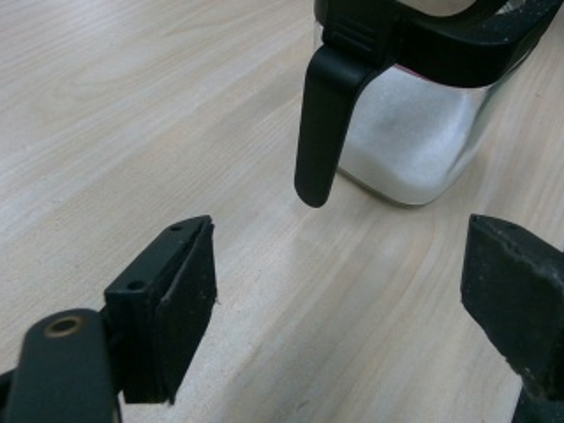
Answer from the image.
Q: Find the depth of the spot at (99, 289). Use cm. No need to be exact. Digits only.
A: 15
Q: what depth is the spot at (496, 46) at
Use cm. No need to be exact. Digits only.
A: 11
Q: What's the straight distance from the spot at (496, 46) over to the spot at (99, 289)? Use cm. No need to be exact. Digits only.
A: 16
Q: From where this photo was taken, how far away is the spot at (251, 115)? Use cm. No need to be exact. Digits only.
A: 21
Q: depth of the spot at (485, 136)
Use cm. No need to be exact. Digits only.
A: 21
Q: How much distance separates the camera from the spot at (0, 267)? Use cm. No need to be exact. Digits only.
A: 15
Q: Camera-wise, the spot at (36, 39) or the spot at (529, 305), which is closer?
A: spot at (529, 305)
